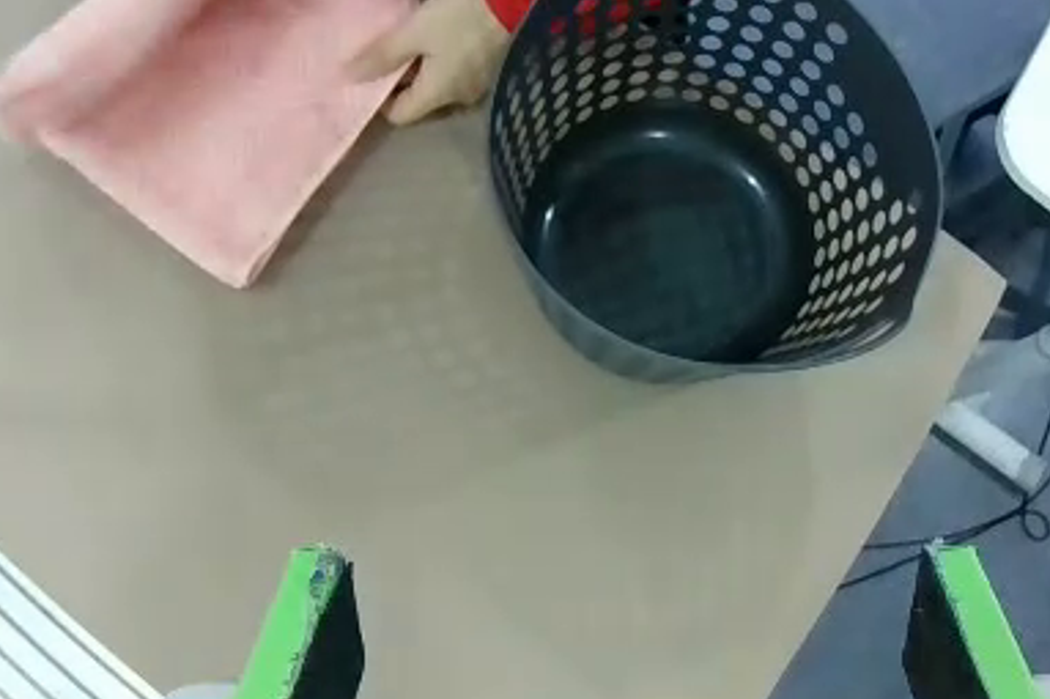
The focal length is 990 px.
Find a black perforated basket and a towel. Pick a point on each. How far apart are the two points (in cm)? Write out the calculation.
Black perforated basket: pixel (714, 152), depth ≈ 70.6 cm
Towel: pixel (196, 91), depth ≈ 66.9 cm
Gap across the image ≈ 37.9 cm
Depth gap = 70.6 - 66.9 = 3.7 cm
Distance = √(gap across the image² + depth gap²) = √(37.9² + 3.7²) = 38.1 cm
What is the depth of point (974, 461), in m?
1.68
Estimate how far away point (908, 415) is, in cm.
69.1
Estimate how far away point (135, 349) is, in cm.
64.5
